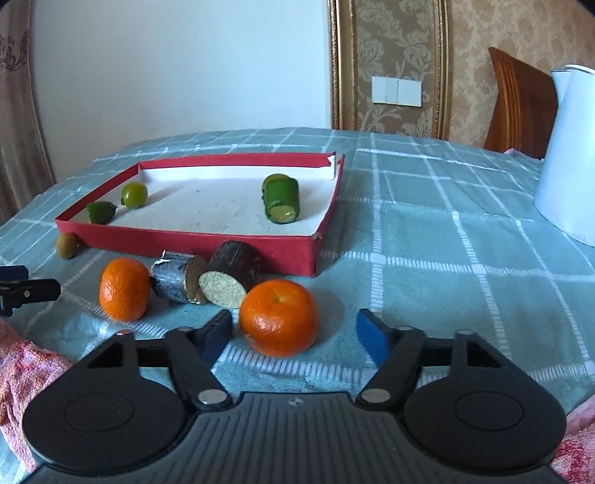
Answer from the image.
Left or right: which direction should I push the red tray @ column 203, row 202 to widen its gap from the photo's centre line? Answer in JSON. -> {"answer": "left"}
Suppose the red tray @ column 203, row 202 gets bumped leftward in the photo. Does that move it toward the centre? Answer in JSON. -> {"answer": "no"}
If some code reports x(the tangerine @ column 279, row 319) < x(the green tomato @ column 135, row 192) for this photo, which way across the image, right or left, does its x-axis run? Answer in JSON. -> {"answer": "left"}
Relative to the tangerine @ column 279, row 319, does the green tomato @ column 135, row 192 belong to the foreground or the background of the shot? Answer in JSON. -> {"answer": "the background"}
To put a marker next to the tangerine @ column 279, row 319 on the side nearest the green tomato @ column 135, row 192, should it go on the left or right of the tangerine @ column 279, row 319 in the photo? Answer in JSON. -> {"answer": "left"}
If the two objects were slid sideways until they lined up along the camera's line of sight, which would be blocked from view, the tangerine @ column 279, row 319 or the green tomato @ column 135, row 192? Answer in JSON. -> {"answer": "the green tomato"}
